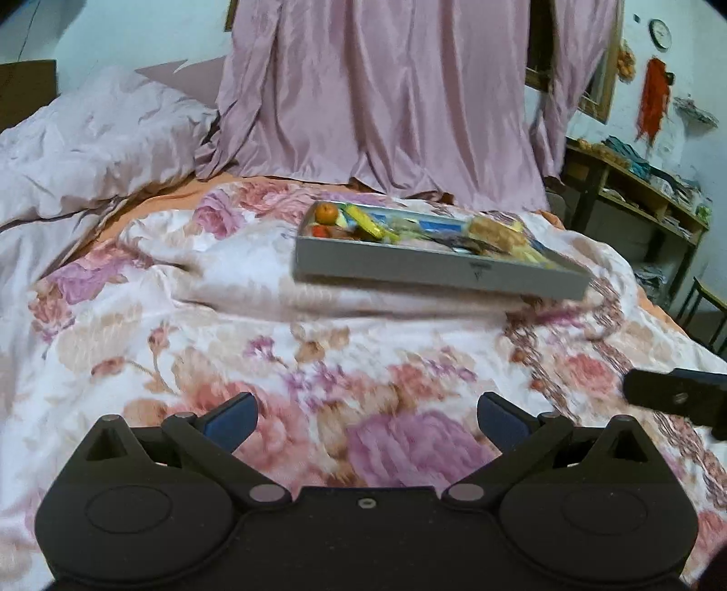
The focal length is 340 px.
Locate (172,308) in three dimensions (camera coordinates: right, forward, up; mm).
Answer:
(-218, 337, 7)

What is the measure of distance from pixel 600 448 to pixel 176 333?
0.328m

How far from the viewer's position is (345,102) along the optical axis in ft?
2.991

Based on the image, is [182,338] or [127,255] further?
[127,255]

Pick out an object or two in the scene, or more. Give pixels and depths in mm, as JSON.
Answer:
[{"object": "floral bedspread", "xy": [182, 328], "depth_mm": 299}, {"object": "grey snack tray", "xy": [436, 268], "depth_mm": 329}]

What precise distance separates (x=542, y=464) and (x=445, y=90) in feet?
3.816

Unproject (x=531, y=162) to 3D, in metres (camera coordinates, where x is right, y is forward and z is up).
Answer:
(0.595, 1.041, 0.546)

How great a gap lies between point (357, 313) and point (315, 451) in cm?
16.7

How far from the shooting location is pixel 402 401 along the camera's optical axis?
312 mm

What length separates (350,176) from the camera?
2.921 ft

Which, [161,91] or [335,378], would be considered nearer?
[335,378]

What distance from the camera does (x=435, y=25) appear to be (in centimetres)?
80.6

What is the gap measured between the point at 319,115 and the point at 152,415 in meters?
0.979

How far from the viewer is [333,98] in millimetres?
903

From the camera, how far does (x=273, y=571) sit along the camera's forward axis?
0.128ft

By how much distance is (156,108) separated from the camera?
2.689 ft

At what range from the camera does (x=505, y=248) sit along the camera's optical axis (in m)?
0.424

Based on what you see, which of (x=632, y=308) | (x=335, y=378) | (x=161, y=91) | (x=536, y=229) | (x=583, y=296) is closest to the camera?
(x=335, y=378)
